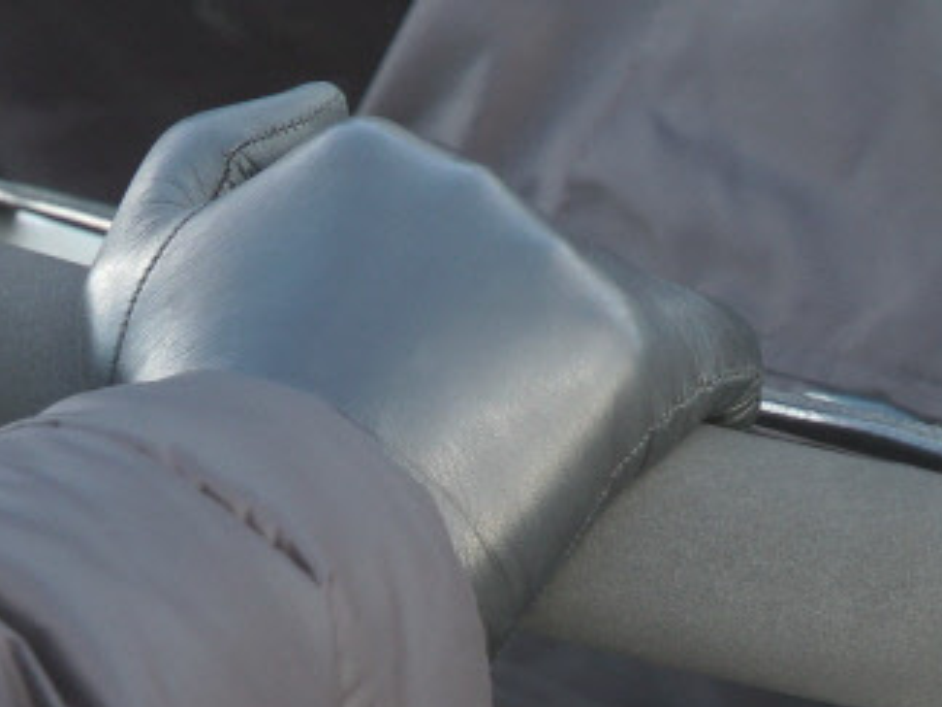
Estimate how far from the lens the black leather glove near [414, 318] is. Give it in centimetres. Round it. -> 45
